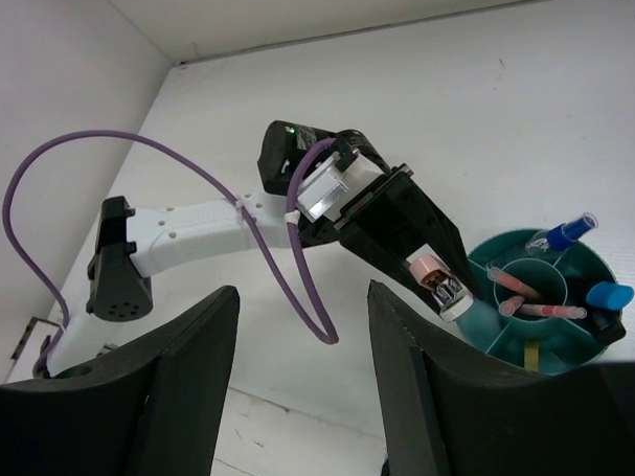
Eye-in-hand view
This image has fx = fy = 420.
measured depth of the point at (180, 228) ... 42.5 centimetres
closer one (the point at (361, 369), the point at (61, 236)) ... The point at (361, 369)
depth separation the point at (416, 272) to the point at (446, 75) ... 34.5 centimetres
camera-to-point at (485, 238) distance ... 54.0 centimetres
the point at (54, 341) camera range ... 57.1 centimetres
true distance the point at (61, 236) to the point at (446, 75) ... 87.0 centimetres
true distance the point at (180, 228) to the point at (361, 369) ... 29.2 centimetres
